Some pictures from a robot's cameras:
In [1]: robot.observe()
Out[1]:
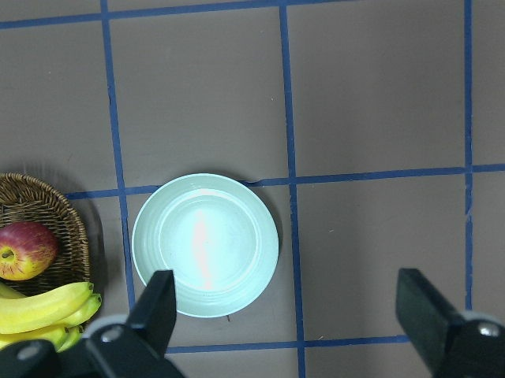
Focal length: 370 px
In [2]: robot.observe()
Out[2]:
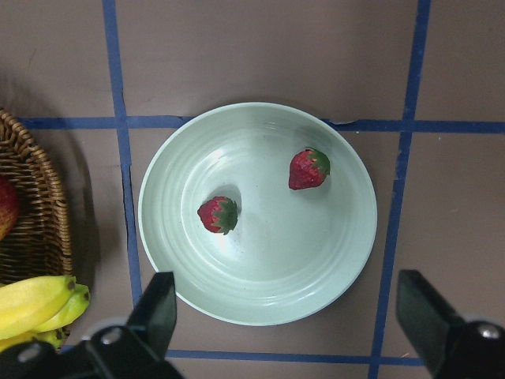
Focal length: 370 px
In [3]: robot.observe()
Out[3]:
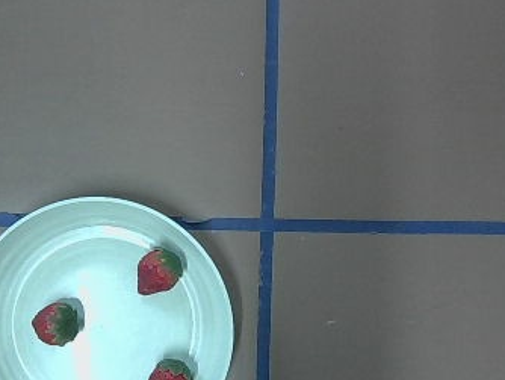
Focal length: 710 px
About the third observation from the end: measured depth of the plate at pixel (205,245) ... 514 mm
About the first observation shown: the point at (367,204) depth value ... 509 mm
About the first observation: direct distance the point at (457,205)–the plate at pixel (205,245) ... 351 mm
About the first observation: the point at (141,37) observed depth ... 496 mm
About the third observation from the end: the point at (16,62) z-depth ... 502 mm
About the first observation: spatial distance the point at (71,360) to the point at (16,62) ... 540 mm
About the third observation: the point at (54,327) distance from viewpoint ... 493 mm
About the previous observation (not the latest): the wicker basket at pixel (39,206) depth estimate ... 324 mm
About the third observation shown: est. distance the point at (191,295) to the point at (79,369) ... 102 mm
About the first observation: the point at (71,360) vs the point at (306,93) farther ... The point at (306,93)
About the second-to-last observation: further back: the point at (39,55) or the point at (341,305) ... The point at (341,305)
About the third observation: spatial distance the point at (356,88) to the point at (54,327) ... 282 mm
